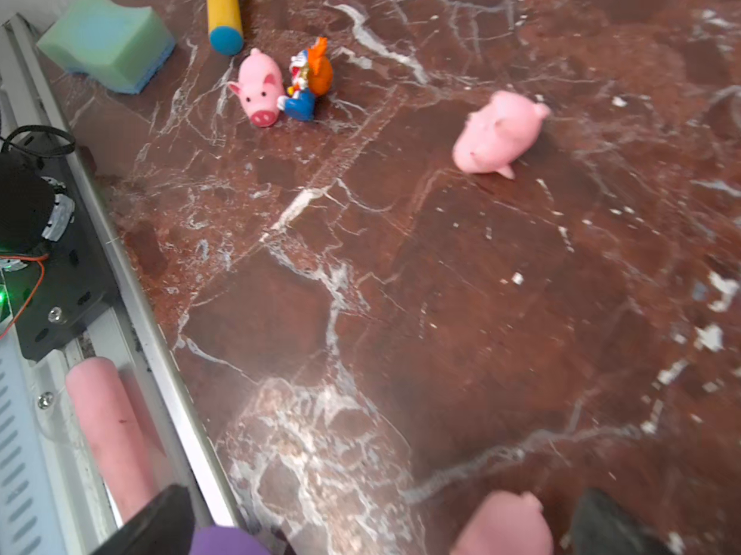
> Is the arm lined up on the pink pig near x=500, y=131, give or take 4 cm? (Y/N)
N
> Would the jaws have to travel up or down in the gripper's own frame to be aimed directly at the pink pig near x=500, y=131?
up
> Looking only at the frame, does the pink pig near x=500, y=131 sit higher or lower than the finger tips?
higher
